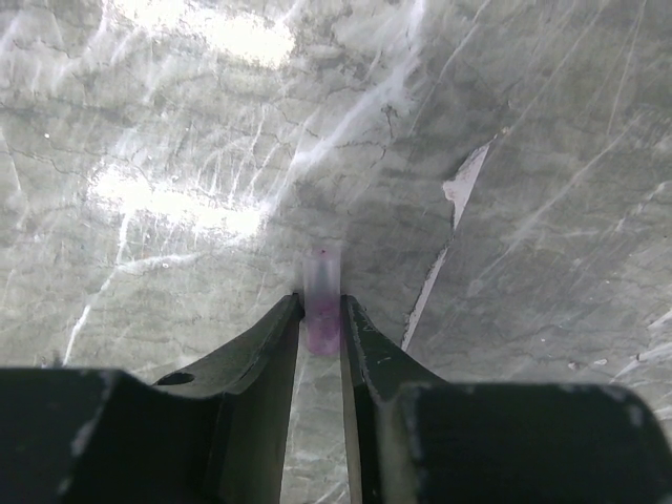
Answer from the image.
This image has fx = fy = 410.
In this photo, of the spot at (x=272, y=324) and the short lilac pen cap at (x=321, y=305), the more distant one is the short lilac pen cap at (x=321, y=305).
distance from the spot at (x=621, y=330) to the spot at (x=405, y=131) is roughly 11.4 cm
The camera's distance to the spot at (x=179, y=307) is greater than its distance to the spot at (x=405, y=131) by 2.5 cm.
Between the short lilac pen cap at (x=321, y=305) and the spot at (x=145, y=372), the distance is 7.9 cm.
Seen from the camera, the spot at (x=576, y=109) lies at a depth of 12.5 cm.
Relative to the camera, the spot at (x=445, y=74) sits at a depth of 12.1 cm.
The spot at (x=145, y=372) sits 16.5 cm from the camera.
